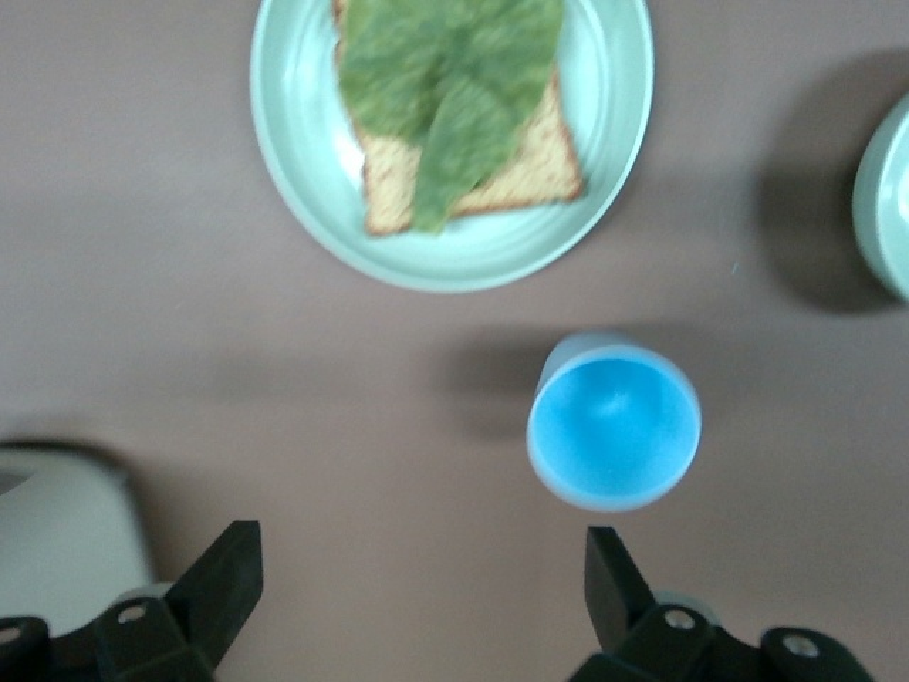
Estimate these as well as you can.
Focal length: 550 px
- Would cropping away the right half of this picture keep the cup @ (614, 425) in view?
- No
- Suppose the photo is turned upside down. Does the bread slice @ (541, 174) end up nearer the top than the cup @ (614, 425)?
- No
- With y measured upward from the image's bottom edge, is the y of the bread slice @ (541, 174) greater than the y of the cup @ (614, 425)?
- Yes
